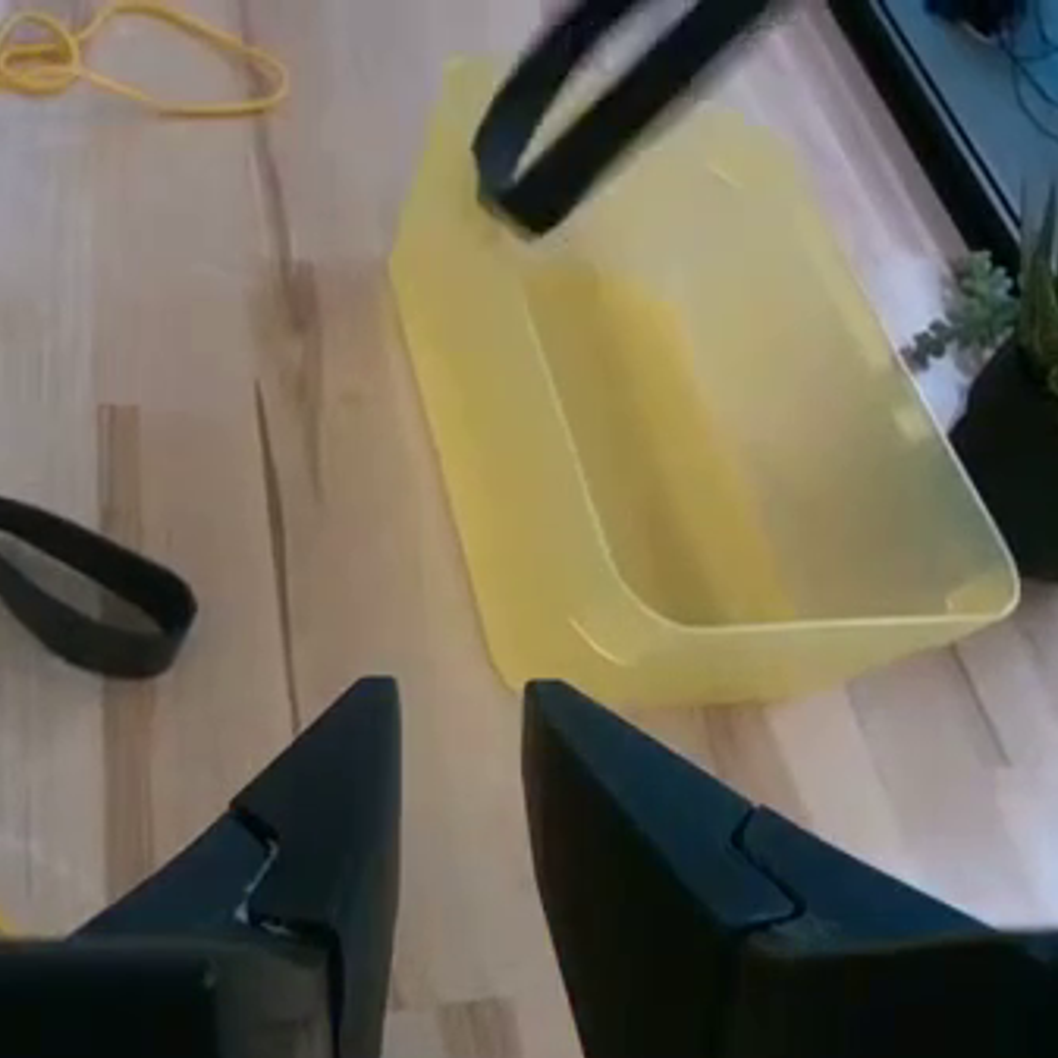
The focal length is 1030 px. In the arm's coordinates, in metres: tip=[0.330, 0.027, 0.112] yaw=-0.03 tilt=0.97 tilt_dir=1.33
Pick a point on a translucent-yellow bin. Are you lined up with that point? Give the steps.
Translucent-yellow bin: at (729, 538)
Going straight down, the gripper lands at: (260, 968)
Error right in the picture ≈ 0.141 m
Error up in the picture ≈ 0.137 m
Picture right, in the arm's axes = (cos(yaw), sin(yaw)) = (cos(-0.03), sin(-0.03)) = (1.000, -0.030)
Picture up, in the arm's axes = (-sin(yaw), cos(yaw)) = (0.030, 1.000)
Move = error right × picture right + error up × picture up = 0.141 × (1.000, -0.030) + 0.137 × (0.030, 1.000) = (0.145, 0.133) m
New position = tip + move = (0.330, 0.027) + (0.145, 0.133) = (0.475, 0.160) m
Distance to move = √(0.145² + 0.133²) = 0.197 m
Lined up (within 0.02 m)? 0.197 ≥ 0.02, so no
